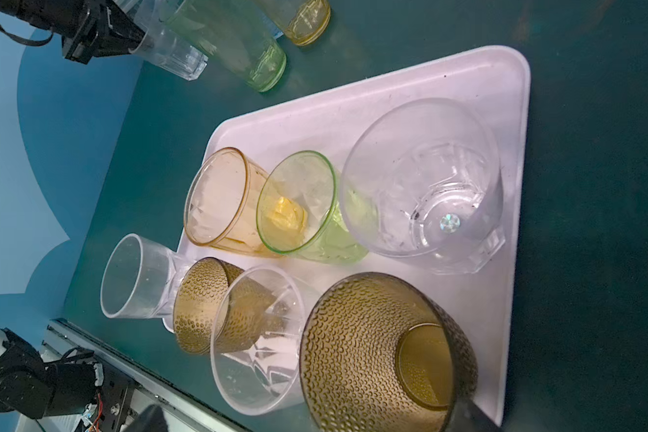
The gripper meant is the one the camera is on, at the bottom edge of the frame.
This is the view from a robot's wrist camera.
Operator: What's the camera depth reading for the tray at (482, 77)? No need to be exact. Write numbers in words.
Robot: Twenty-six centimetres
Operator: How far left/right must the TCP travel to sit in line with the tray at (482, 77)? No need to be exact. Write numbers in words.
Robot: Fourteen centimetres right
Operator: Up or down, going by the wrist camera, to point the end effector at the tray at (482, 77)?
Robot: Up
